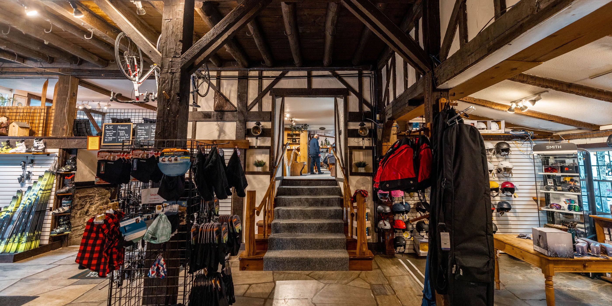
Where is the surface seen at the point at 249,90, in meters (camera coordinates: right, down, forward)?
(-1.42, -1.58, 5.75)

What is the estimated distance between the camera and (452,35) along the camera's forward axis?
253 cm

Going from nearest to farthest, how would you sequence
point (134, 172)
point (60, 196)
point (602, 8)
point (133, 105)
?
point (602, 8), point (134, 172), point (60, 196), point (133, 105)

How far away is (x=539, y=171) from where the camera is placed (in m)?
5.67

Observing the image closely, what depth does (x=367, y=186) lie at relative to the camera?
17.9 feet

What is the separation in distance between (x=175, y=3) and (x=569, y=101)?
6.33 m

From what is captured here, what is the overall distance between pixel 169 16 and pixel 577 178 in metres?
8.52

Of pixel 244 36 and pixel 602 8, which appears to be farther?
pixel 244 36

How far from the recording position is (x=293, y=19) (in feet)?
12.6

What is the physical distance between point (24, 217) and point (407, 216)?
856 cm

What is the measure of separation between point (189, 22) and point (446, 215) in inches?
139

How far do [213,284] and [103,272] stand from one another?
940 mm

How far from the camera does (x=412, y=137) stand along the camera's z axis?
5.09 meters

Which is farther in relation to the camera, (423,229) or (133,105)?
(133,105)

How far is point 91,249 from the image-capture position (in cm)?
199

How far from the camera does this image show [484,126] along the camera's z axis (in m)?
5.44

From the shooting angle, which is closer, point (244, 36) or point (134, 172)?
point (134, 172)

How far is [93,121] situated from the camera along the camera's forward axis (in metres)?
6.07

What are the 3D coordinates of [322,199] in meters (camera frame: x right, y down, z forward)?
(0.37, 1.05, 5.18)

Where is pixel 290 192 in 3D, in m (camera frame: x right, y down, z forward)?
(-0.38, 0.97, 5.60)

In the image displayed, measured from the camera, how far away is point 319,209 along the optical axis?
4.86m

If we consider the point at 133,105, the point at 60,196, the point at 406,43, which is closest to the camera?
the point at 406,43

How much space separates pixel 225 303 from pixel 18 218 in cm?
596
